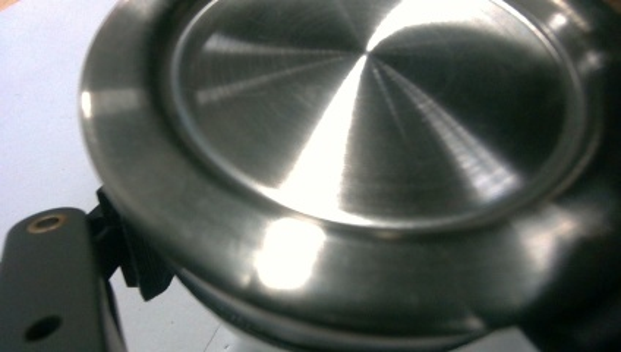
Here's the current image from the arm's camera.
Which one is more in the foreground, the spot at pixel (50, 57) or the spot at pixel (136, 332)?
the spot at pixel (136, 332)
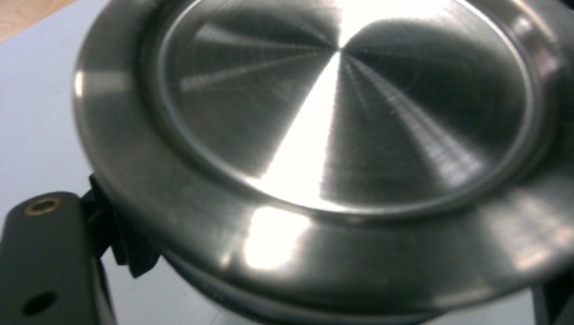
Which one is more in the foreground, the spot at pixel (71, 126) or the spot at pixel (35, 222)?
the spot at pixel (35, 222)
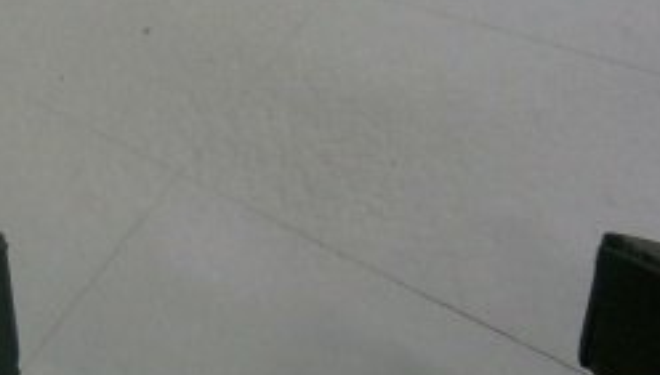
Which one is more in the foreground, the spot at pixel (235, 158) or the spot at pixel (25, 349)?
the spot at pixel (25, 349)
